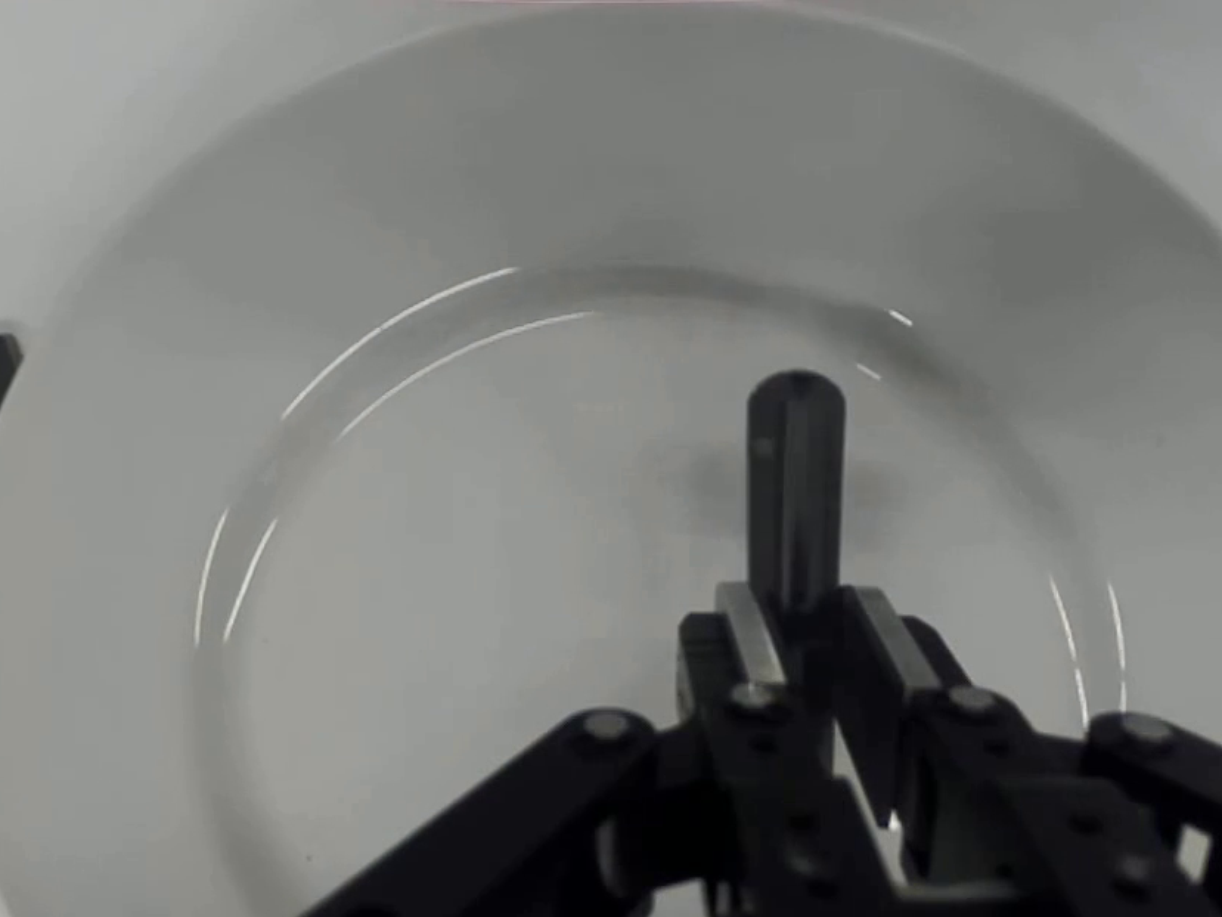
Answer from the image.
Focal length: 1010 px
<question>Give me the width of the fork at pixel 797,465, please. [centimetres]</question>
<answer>Roughly 1.5 cm.</answer>
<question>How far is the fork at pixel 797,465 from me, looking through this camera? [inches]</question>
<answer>Roughly 6.5 in.</answer>
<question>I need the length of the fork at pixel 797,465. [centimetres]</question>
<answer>Roughly 3.9 cm.</answer>
